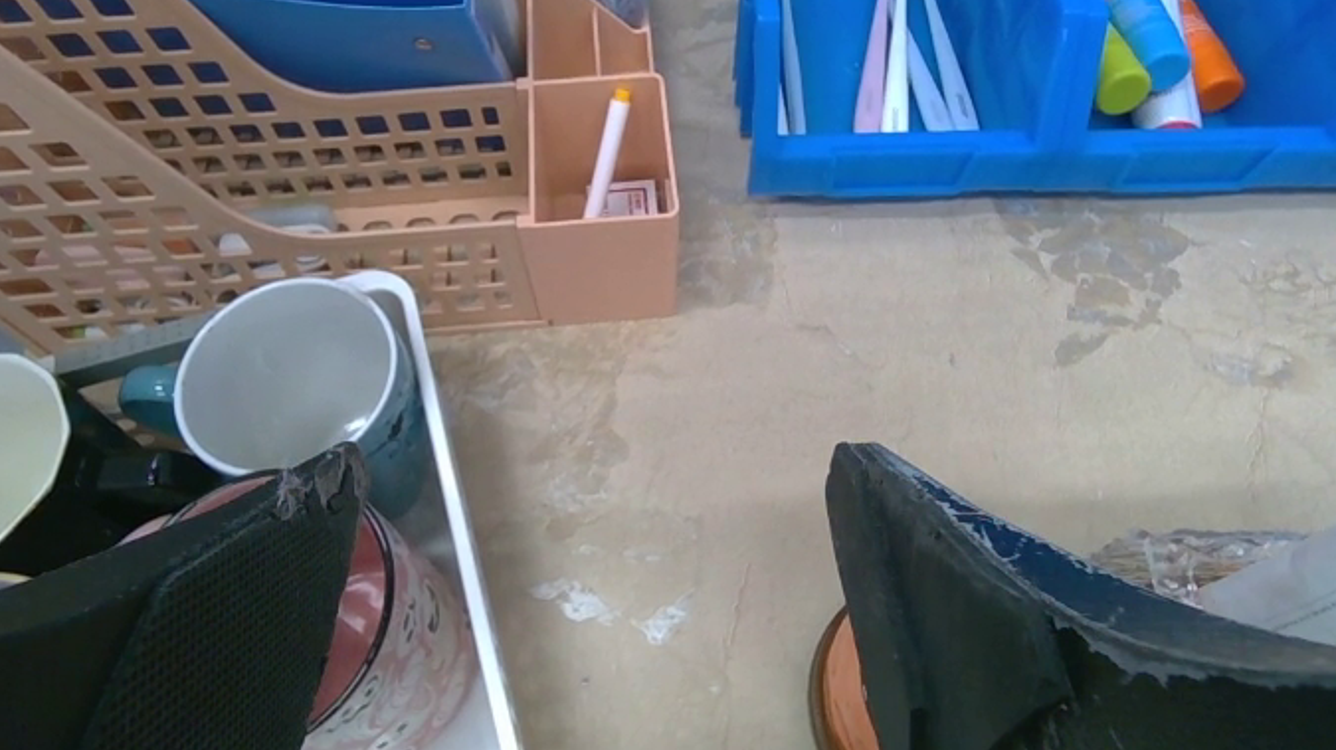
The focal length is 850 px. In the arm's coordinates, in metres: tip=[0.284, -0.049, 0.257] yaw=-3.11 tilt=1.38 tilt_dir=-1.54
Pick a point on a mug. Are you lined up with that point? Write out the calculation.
Mug: at (291, 380)
Spot straight below the gripper: (647, 681)
Gap right in the image: about -0.143 m
Gap up in the image: about 0.102 m
Image right, in the arm's axes = (cos(yaw), sin(yaw)) = (cos(-3.11), sin(-3.11)) = (-1.000, -0.032)
Image up, in the arm's axes = (-sin(yaw), cos(yaw)) = (0.032, -1.000)
Move = gap right * image right + gap up * image up = -0.143 * (-1.000, -0.032) + 0.102 * (0.032, -1.000) = (0.146, -0.097) m
Goal = tip + move = (0.284, -0.049) + (0.146, -0.097) = (0.430, -0.146) m
Distance to move = sqrt(0.146^2 + (-0.097)^2) = 0.175 m
Lined up (within 0.02 m)? 0.175 >= 0.02, so no
